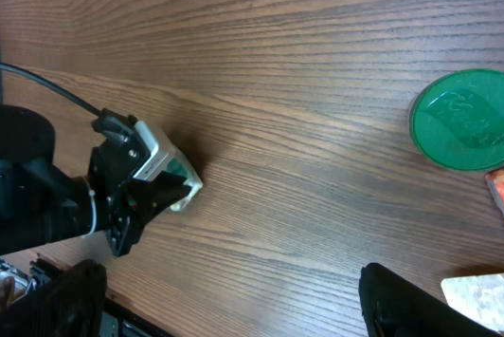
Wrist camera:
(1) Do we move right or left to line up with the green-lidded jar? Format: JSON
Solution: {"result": "right"}
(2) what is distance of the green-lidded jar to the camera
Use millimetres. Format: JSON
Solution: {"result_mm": 193}
